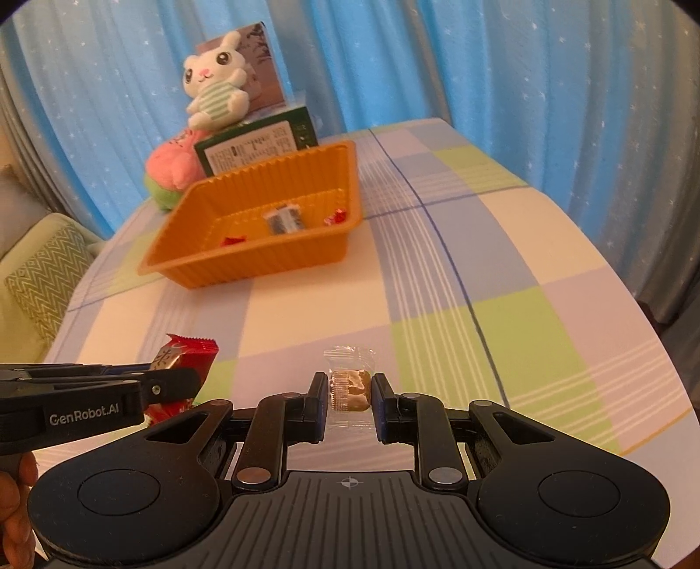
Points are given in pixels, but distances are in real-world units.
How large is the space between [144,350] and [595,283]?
1.618 ft

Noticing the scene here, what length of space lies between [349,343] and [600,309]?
0.766 feet

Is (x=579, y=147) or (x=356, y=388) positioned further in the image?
(x=579, y=147)

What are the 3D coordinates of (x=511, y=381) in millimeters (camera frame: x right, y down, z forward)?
(121, 59, 219)

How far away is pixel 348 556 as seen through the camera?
1.50 inches

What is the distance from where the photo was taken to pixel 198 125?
1.477 ft

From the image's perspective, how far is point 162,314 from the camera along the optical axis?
37.0 cm

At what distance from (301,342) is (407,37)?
2.300 ft

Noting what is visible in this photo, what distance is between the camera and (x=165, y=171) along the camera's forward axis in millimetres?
535

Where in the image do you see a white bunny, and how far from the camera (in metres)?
[214,88], 0.431 metres

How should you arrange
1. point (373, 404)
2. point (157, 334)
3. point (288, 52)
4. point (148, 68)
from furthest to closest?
point (148, 68), point (288, 52), point (157, 334), point (373, 404)

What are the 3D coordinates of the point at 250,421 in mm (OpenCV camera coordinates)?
(-27, 33, 84)

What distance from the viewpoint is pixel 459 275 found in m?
0.31

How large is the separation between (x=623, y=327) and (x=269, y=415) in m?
0.29

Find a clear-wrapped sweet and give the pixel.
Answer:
[350, 385]

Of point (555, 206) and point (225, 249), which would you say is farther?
point (555, 206)

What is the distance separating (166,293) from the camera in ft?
1.30

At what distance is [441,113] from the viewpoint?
0.65 m

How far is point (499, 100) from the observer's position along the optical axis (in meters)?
0.64
